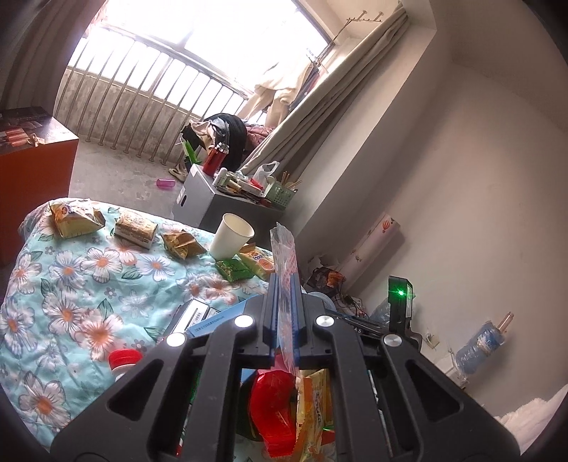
[request] Distance of the spot at pixel column 228, row 168 relative to the spot at pixel column 419, row 226 (m)? Answer in a sentence.
[reply] The vector from the spot at pixel column 419, row 226 to the spot at pixel column 228, row 168 has a length of 1.52 m.
[request] Determine the distance from the spot at pixel column 287, row 81 to the spot at pixel column 454, row 332. [m] Answer in a sentence.
[reply] The spot at pixel column 454, row 332 lies at a distance from the spot at pixel column 287, row 81 of about 2.57 m.
[request] closer one? the spot at pixel column 287, row 81 / the spot at pixel column 191, row 153
Answer in a sentence.
[reply] Weighing the spot at pixel column 287, row 81 against the spot at pixel column 191, row 153 for camera distance, the nearer is the spot at pixel column 191, row 153.
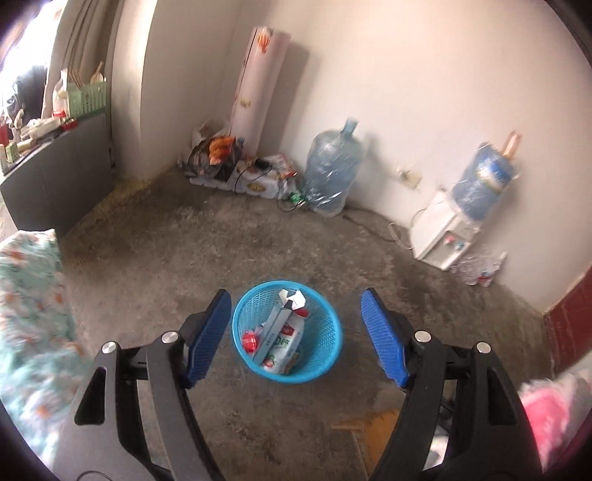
[request] Distance of the spot at pixel column 328, row 47 relative to the spot at pixel column 418, row 167 (m)? Answer in a sentence.
[reply] The vector from the spot at pixel column 418, row 167 to the spot at pixel column 328, row 47 has a length of 0.81 m.
[request] Determine the distance from the spot at pixel column 443, row 161 to the spot at pixel column 359, row 181. [m] Answer in a sentence.
[reply] The spot at pixel column 359, row 181 lies at a distance from the spot at pixel column 443, row 161 of about 0.52 m.
[request] closer one? the spot at pixel column 359, row 181 / the spot at pixel column 273, row 255
Answer in a sentence.
[reply] Weighing the spot at pixel column 359, row 181 against the spot at pixel column 273, row 255 for camera distance, the nearer is the spot at pixel column 273, row 255.
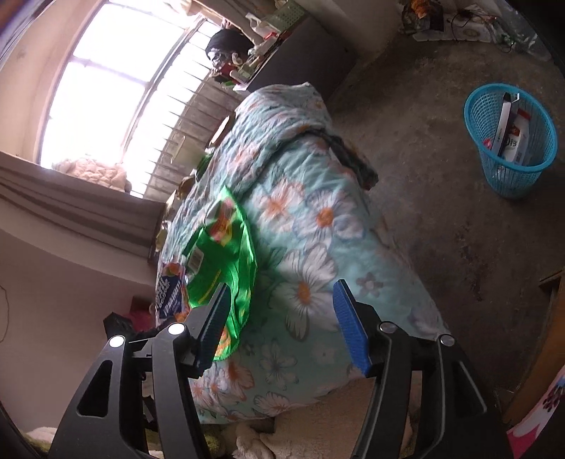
[request] Distance of the spot at pixel column 379, row 192 relative to the spot at pixel column 225, row 52 (m)? Answer in a sentence.
[reply] The vector from the spot at pixel column 225, row 52 to the spot at pixel column 379, row 192 has a length of 1.33 m.
[request] Determine the distance from the spot at pixel column 419, row 258 to the spot at pixel column 210, row 236. [m] Answer in a sentence.
[reply] The spot at pixel column 210, row 236 lies at a distance from the spot at pixel column 419, row 258 of about 0.55 m.
[request] closer one? the spot at pixel column 225, row 52 / the spot at pixel column 419, row 258
Answer in a sentence.
[reply] Weighing the spot at pixel column 225, row 52 against the spot at pixel column 419, row 258 for camera distance, the nearer is the spot at pixel column 419, row 258.
